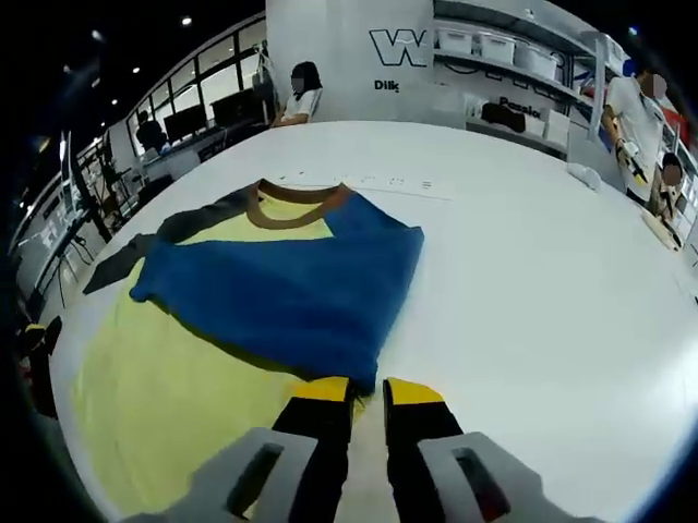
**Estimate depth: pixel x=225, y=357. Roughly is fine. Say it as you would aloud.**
thirteen centimetres

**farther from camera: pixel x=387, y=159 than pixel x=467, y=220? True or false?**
true

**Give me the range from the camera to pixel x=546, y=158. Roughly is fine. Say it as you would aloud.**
fifty-three centimetres

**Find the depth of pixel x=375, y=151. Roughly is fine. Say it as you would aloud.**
forty-two centimetres

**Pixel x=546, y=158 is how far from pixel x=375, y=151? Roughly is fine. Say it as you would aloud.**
sixty-three centimetres

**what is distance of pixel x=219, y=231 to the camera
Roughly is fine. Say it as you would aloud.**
twenty-three centimetres

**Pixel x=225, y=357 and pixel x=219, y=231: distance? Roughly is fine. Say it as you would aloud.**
seventeen centimetres

